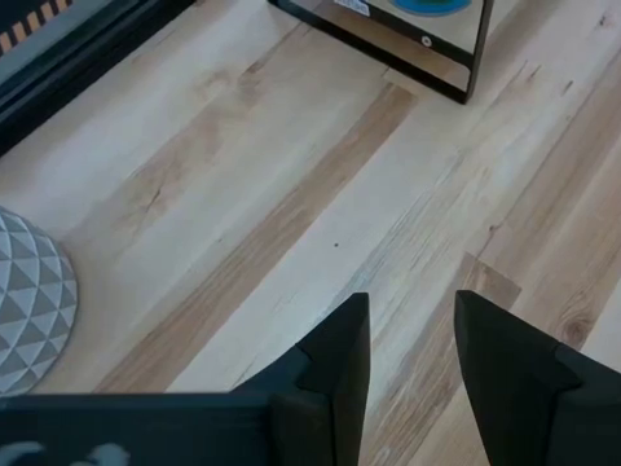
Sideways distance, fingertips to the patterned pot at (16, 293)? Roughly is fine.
Left: 20 cm.
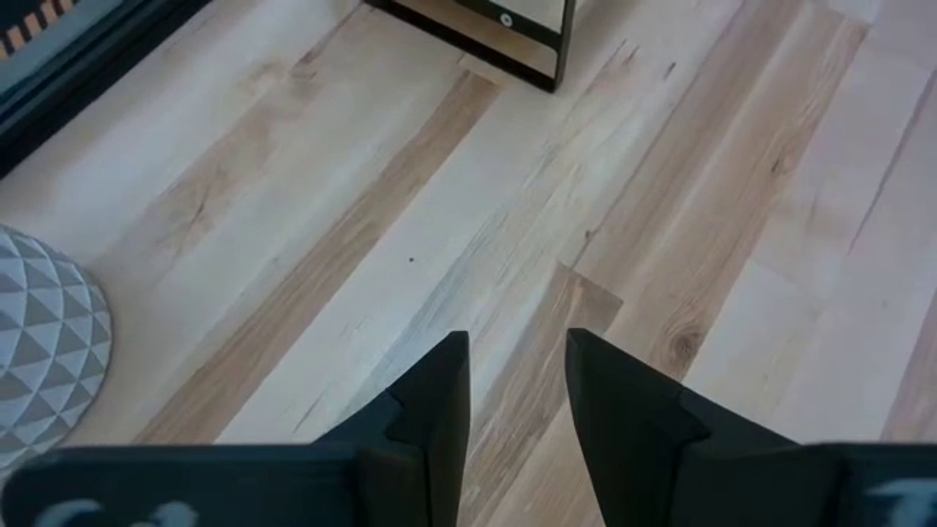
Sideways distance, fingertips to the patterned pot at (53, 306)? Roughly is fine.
Left: 21 cm.
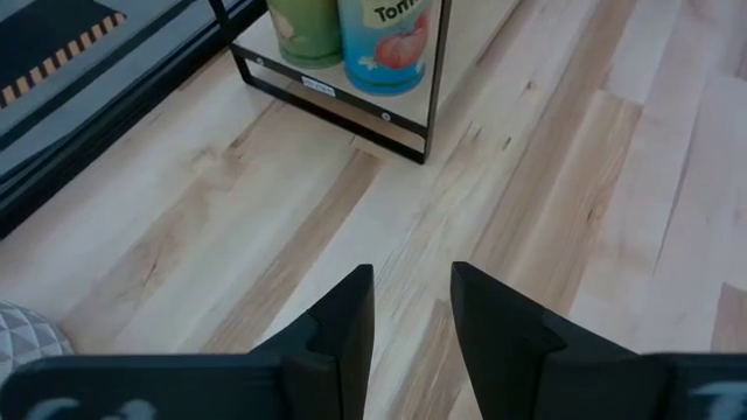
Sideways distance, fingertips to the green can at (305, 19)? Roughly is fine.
Left: 7 cm.
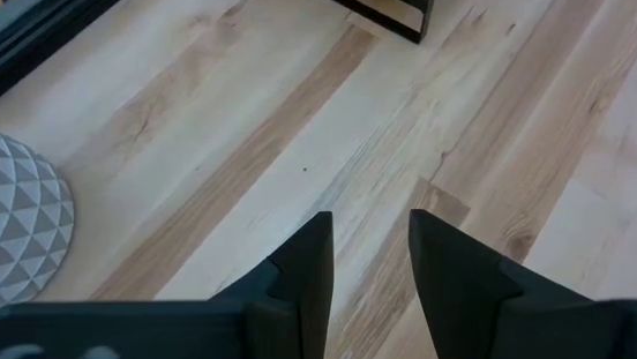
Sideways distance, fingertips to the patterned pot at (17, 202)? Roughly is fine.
Left: 20 cm.
